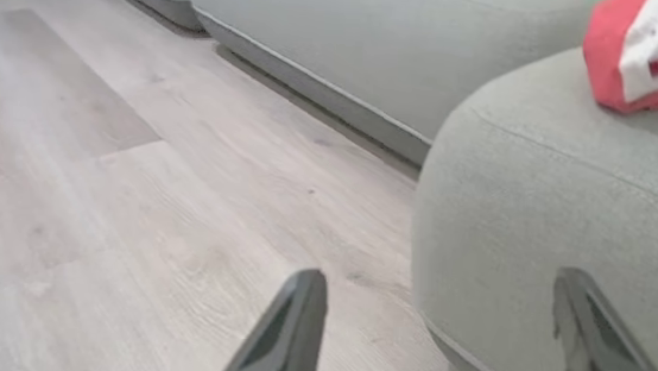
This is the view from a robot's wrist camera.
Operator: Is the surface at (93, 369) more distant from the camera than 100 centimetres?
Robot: no
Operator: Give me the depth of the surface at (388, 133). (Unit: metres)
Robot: 1.02 metres
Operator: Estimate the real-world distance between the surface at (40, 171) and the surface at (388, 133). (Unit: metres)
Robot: 0.63 metres
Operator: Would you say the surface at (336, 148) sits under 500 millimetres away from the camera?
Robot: no
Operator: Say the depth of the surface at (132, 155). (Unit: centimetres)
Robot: 120 centimetres
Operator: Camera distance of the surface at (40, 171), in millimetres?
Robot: 1159 millimetres
